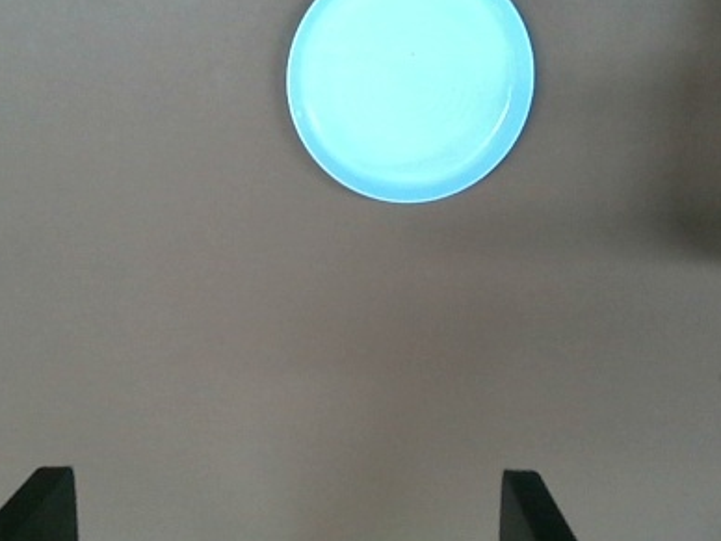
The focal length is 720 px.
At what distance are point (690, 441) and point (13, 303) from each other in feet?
2.01

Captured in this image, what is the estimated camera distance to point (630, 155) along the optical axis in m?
0.57

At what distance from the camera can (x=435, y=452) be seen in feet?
2.19

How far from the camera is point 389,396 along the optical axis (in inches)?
25.52

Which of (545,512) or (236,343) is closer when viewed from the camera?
(545,512)

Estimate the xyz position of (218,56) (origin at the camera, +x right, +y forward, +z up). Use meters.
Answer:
(-0.111, 0.550, 0.167)

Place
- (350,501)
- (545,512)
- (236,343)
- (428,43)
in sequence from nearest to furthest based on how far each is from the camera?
(545,512), (428,43), (236,343), (350,501)

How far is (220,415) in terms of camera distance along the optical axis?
655 mm

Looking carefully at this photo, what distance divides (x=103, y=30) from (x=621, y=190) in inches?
16.91

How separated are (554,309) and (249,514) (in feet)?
1.12

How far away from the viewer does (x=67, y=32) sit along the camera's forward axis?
0.54 m

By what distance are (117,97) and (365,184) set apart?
209mm

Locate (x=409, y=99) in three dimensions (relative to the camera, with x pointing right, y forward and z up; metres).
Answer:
(0.038, 0.555, 0.133)

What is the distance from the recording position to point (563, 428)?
0.66 m

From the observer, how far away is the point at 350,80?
1.802 ft

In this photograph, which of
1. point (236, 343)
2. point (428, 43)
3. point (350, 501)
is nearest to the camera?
point (428, 43)

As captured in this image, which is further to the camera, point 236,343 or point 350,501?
point 350,501

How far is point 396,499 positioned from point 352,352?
6.16 inches

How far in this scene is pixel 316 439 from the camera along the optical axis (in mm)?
664

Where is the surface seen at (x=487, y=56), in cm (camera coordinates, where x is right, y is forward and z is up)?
(9.6, 54.2, 16.2)

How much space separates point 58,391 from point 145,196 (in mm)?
206

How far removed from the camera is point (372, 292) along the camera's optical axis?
61.5cm

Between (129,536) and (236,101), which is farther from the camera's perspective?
(129,536)
